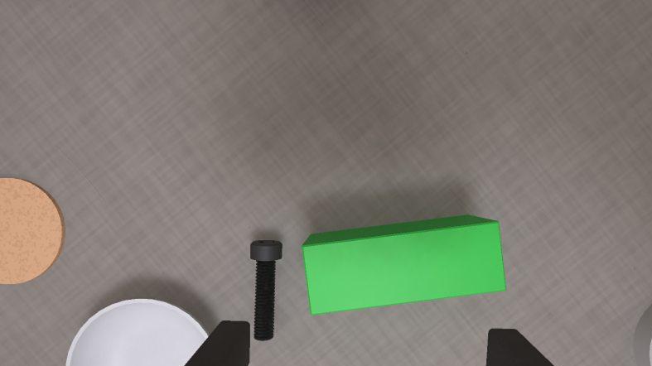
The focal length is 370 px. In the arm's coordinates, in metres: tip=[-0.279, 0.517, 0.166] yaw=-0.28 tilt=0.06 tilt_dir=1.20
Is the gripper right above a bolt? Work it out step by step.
Bolt: at (265, 286)
Going straight down, the gripper lands at: (359, 283)
Gap right in the image ~ -0.072 m
Gap up in the image ~ -0.017 m
Image right, in the arm's axes = (cos(yaw), sin(yaw)) = (cos(-0.28), sin(-0.28)) = (0.961, -0.276)
Image up, in the arm's axes = (-sin(yaw), cos(yaw)) = (0.276, 0.961)
Move = gap right * image right + gap up * image up = -0.072 * (0.961, -0.276) + (-0.017) * (0.276, 0.961) = (-0.074, 0.004) m
Goal = tip + move = (-0.279, 0.517) + (-0.074, 0.004) = (-0.353, 0.521) m
Distance to move = sqrt((-0.074)**2 + 0.004**2) = 0.074 m
Lined up (within 0.02 m)? 0.074 >= 0.02, so no
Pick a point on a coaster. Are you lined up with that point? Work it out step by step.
Coaster: at (28, 231)
Going straight down, the gripper lands at: (359, 283)
Gap right in the image ~ -0.267 m
Gap up in the image ~ 0.019 m
Image right, in the arm's axes = (cos(yaw), sin(yaw)) = (cos(-0.28), sin(-0.28)) = (0.961, -0.276)
Image up, in the arm's axes = (-sin(yaw), cos(yaw)) = (0.276, 0.961)
Move = gap right * image right + gap up * image up = -0.267 * (0.961, -0.276) + 0.019 * (0.276, 0.961) = (-0.251, 0.092) m
Goal = tip + move = (-0.279, 0.517) + (-0.251, 0.092) = (-0.530, 0.609) m
Distance to move = sqrt((-0.251)**2 + 0.092**2) = 0.267 m
Lined up (within 0.02 m)? 0.267 >= 0.02, so no
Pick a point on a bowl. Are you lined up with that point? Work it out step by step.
Bowl: at (131, 344)
Going straight down, the gripper lands at: (359, 283)
Gap right in the image ~ -0.183 m
Gap up in the image ~ -0.072 m
Image right, in the arm's axes = (cos(yaw), sin(yaw)) = (cos(-0.28), sin(-0.28)) = (0.961, -0.276)
Image up, in the arm's axes = (-sin(yaw), cos(yaw)) = (0.276, 0.961)
Move = gap right * image right + gap up * image up = -0.183 * (0.961, -0.276) + (-0.072) * (0.276, 0.961) = (-0.196, -0.019) m
Goal = tip + move = (-0.279, 0.517) + (-0.196, -0.019) = (-0.475, 0.498) m
Distance to move = sqrt((-0.196)**2 + (-0.019)**2) = 0.197 m
Lined up (within 0.02 m)? 0.197 >= 0.02, so no
